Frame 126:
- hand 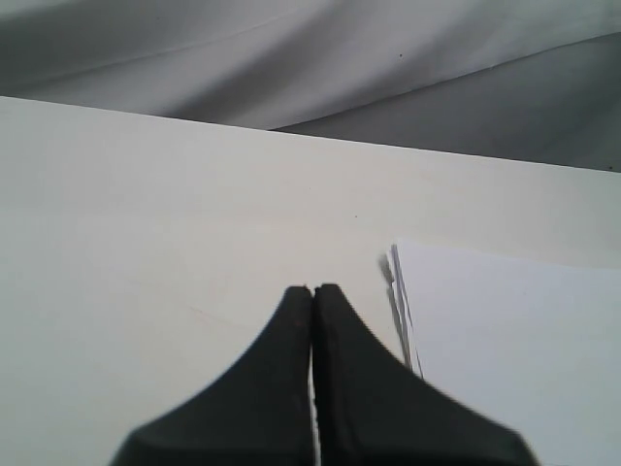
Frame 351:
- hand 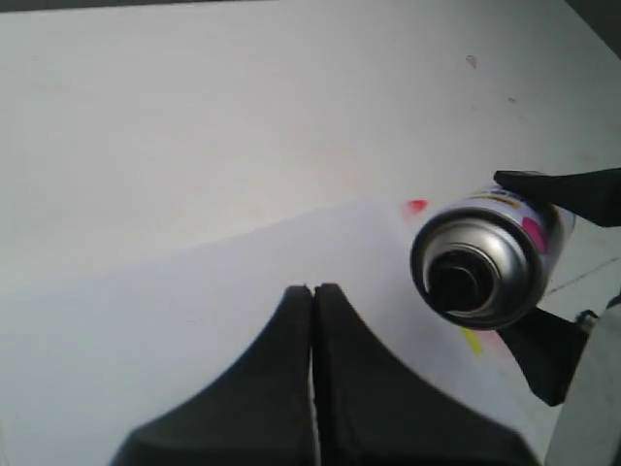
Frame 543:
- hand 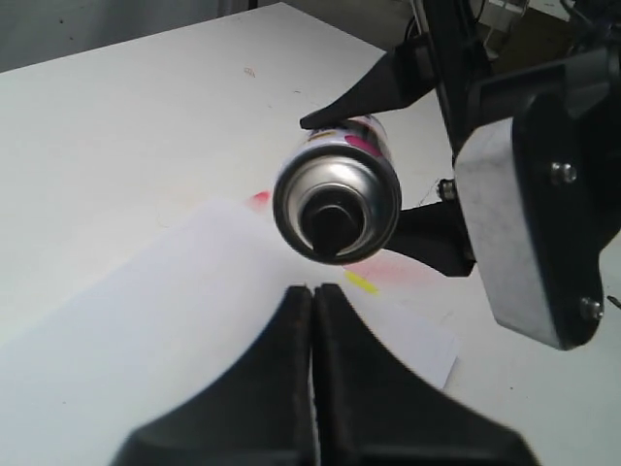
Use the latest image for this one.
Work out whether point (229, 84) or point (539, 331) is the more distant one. Point (229, 84).
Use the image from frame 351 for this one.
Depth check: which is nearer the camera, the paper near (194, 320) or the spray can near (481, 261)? The spray can.
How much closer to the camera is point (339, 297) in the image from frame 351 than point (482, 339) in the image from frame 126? 267 millimetres.
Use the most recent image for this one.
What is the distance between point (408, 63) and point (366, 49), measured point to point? 603 millimetres.
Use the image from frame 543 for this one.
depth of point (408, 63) 217 millimetres.
